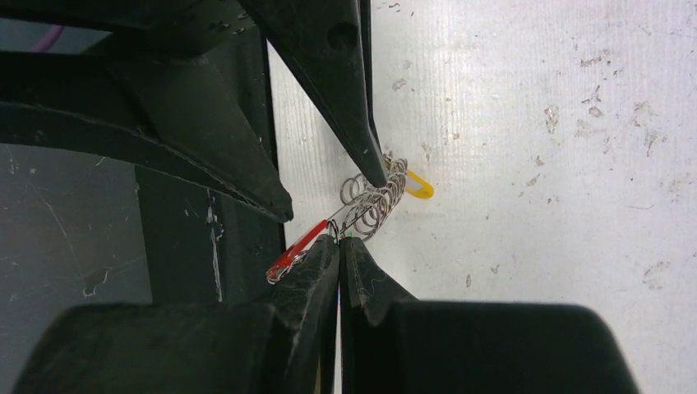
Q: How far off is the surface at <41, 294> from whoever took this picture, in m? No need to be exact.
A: 0.36 meters
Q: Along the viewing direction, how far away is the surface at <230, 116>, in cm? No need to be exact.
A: 14 centimeters
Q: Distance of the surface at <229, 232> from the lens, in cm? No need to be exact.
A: 32 centimeters
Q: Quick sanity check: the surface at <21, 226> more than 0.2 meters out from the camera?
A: Yes
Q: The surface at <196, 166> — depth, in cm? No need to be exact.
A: 11 centimeters
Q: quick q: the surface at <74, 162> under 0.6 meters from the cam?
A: Yes
